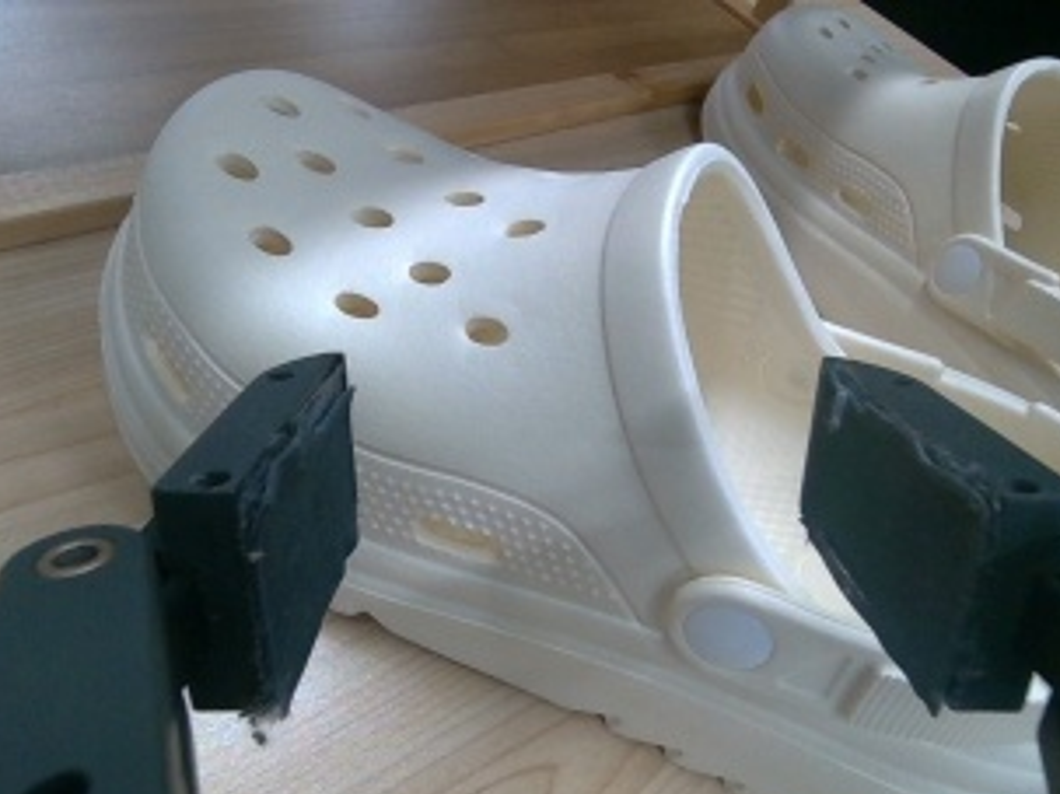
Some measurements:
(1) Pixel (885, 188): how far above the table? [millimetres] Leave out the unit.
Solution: 51
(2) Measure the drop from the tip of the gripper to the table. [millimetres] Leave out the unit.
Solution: 97
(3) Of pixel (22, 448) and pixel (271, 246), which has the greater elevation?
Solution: pixel (271, 246)
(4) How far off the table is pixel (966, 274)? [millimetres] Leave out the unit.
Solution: 56
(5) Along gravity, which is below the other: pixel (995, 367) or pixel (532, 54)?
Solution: pixel (532, 54)
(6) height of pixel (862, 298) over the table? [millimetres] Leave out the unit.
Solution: 21
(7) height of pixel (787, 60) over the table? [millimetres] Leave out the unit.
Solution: 51
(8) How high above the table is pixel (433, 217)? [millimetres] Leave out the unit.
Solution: 67
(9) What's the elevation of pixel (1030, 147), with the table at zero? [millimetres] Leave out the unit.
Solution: 72
